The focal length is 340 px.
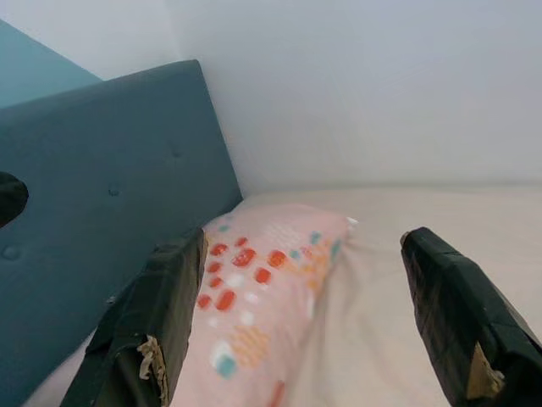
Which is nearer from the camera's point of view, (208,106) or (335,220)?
(335,220)

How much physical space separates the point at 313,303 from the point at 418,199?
1.416ft

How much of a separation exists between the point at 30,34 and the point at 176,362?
0.807 meters

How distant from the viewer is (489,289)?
2.81 inches

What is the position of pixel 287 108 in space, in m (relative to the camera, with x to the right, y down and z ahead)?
(0.048, -0.244, 0.934)

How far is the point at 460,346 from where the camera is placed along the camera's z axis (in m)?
0.072

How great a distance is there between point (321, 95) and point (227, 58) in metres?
0.277

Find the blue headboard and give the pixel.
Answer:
(94, 170)

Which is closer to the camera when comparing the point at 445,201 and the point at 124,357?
the point at 124,357

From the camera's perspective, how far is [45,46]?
0.682 meters

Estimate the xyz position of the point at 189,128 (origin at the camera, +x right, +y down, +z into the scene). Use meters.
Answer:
(-0.215, -0.189, 0.922)

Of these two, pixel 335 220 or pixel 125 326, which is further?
pixel 335 220

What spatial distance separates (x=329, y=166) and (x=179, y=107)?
431 mm

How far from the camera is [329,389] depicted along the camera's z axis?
19.27 inches

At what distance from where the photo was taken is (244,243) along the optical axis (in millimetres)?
608

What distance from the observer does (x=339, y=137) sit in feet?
3.003

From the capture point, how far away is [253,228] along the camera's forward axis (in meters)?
0.648

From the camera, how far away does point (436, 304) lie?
83 mm
